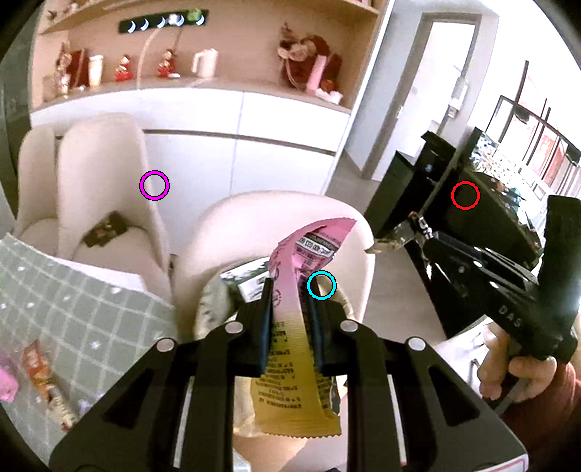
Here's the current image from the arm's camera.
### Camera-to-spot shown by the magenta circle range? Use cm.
Approx. 88.3 cm

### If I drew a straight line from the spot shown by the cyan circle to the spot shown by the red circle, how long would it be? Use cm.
Approx. 161.1 cm

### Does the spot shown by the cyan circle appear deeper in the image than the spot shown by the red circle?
No

